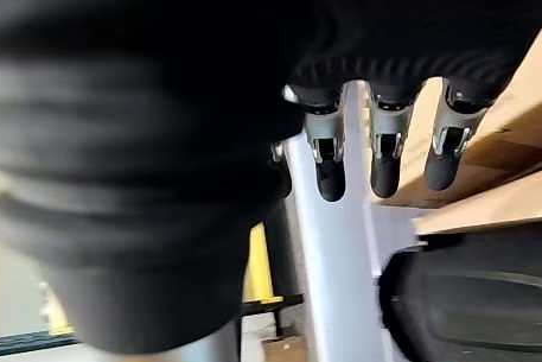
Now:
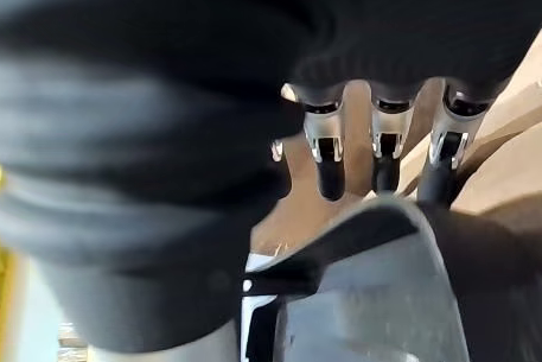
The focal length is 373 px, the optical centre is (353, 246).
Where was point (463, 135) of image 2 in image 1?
on the gripper
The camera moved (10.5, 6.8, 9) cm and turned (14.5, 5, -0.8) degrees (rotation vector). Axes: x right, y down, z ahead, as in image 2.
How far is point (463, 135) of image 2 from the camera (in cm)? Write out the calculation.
Match in image 1: it moves with the camera, so can't triangulate
Depth ~ 13.8 cm
